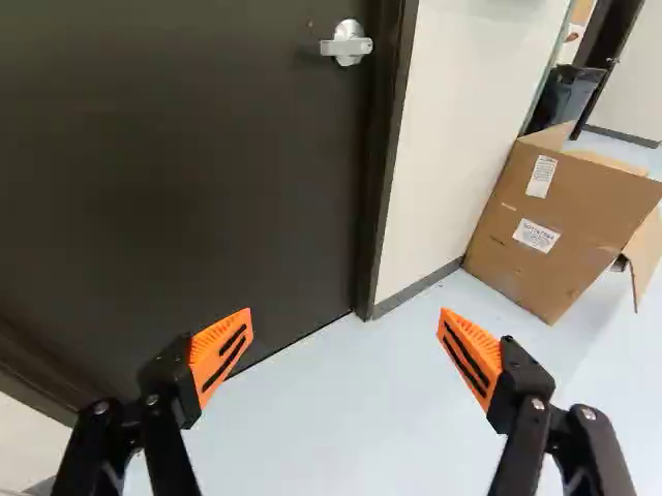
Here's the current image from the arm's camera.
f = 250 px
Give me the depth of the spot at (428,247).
About 44.4 inches.
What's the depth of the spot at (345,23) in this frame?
About 20.0 inches.
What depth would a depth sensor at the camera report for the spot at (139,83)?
About 16.2 inches.
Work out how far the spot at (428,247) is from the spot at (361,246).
About 14.9 inches.
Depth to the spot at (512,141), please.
About 40.4 inches.
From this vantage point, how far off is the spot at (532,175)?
About 40.0 inches.
